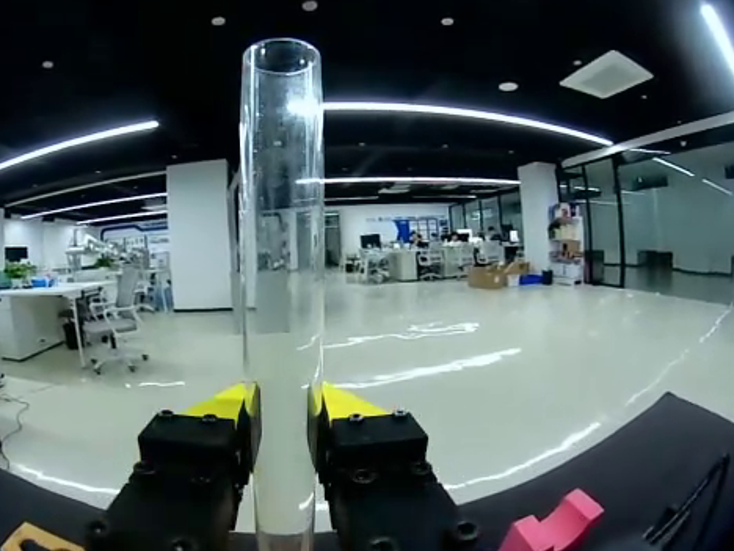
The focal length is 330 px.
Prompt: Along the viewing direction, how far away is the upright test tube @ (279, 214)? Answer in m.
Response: Approx. 0.08 m

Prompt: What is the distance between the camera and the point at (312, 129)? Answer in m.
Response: Approx. 0.09 m

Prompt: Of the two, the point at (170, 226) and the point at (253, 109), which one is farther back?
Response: The point at (170, 226)

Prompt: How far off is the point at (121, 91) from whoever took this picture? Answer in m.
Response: Approx. 2.21 m

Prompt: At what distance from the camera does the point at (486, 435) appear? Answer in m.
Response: Approx. 1.63 m

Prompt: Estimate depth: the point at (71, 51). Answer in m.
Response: Approx. 1.37 m

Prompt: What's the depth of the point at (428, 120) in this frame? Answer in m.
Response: Approx. 4.25 m

